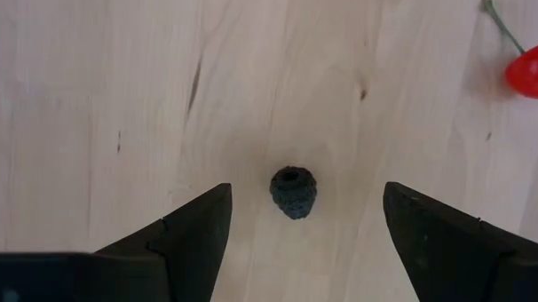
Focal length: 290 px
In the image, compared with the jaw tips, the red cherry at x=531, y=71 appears higher.
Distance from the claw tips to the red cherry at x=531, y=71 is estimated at 12.1 centimetres.
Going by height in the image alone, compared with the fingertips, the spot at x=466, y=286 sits lower.
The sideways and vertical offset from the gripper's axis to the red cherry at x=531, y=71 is 10.7 centimetres to the right and 4.3 centimetres up.
